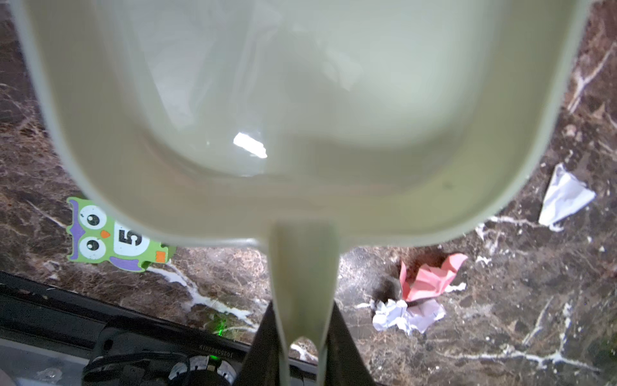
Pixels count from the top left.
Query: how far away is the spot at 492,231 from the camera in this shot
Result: 9.4 inches
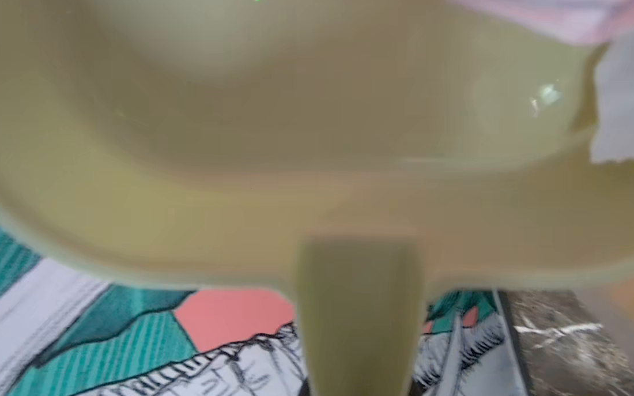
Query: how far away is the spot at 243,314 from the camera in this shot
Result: 14.3 inches
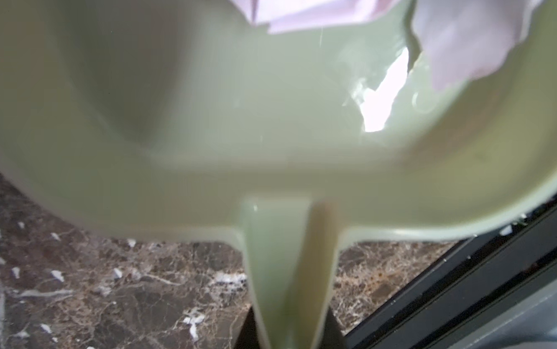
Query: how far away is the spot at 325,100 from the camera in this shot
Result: 3.1 inches
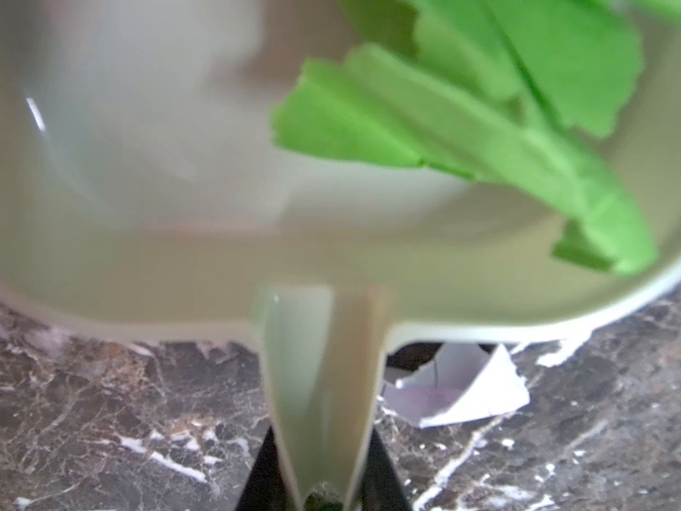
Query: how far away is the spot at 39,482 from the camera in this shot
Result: 6.2 inches
